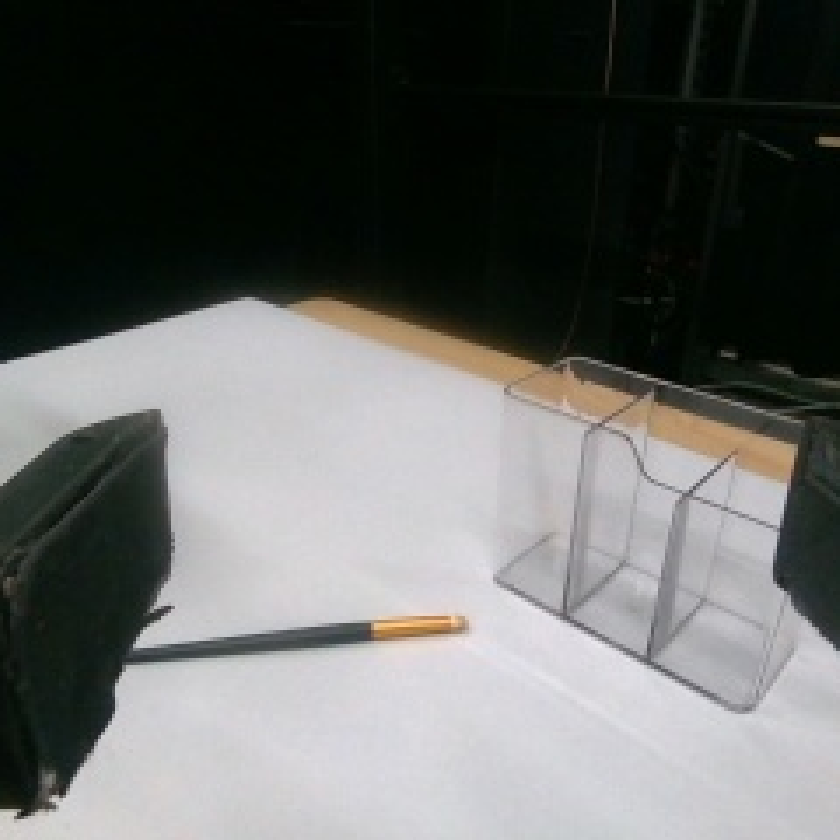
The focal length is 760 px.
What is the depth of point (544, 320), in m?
1.736
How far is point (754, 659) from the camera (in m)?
0.288
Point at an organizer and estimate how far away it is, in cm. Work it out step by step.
Location: (593, 502)
Endpoints: (614, 641), (687, 389)
Apparent span = sqrt((687 - 614)**2 + (641 - 389)**2) = 262 px
Physical span ~ 11.5 cm
Depth = focal length * physical span / apparent span = 760 * 11.5 / 262 = 33.4 cm
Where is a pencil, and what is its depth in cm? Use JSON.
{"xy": [421, 624], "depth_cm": 33.8}
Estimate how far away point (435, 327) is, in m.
1.731
